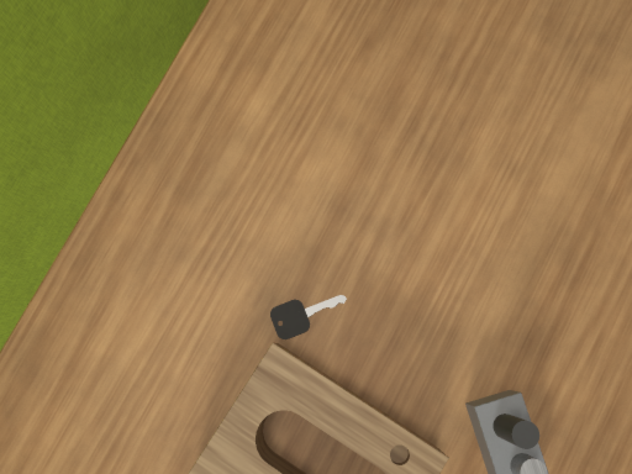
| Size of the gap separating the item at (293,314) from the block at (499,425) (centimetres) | 12 cm |
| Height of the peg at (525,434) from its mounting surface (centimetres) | 5 cm |
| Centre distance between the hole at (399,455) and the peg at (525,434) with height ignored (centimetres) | 8 cm |
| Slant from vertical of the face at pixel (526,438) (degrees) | 90° |
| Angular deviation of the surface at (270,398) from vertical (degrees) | 90° |
